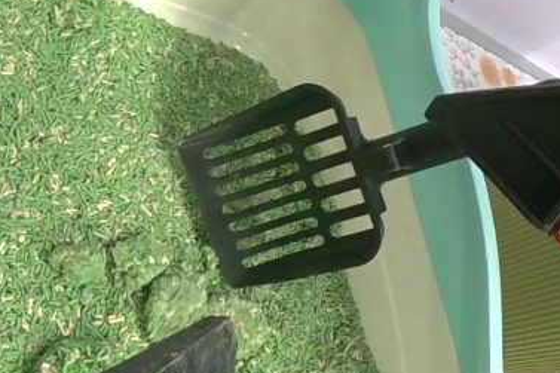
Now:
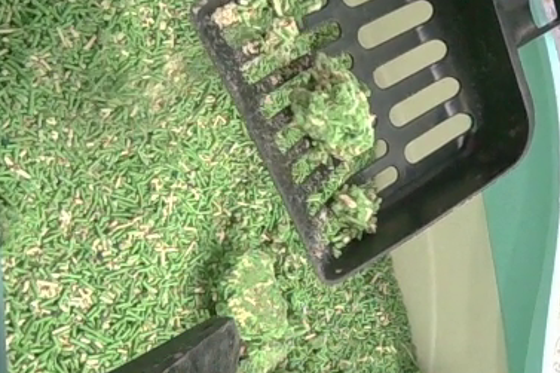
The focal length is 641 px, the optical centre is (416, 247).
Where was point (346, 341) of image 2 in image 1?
out of view
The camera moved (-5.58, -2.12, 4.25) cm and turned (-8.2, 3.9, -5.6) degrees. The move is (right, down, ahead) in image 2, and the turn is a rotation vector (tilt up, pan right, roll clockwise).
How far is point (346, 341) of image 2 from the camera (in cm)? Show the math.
Match in image 1: out of view, so can't triangulate
Depth by eye ≈ 37.3 cm
